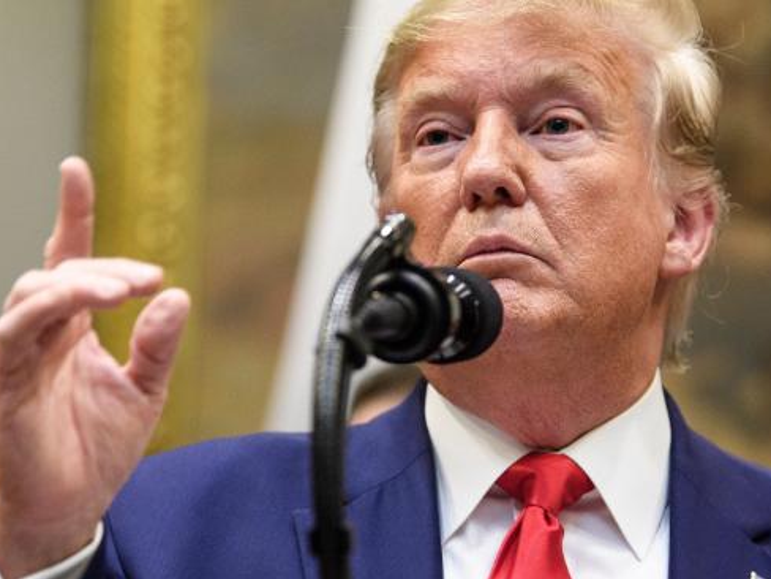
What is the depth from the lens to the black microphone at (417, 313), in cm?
207.4
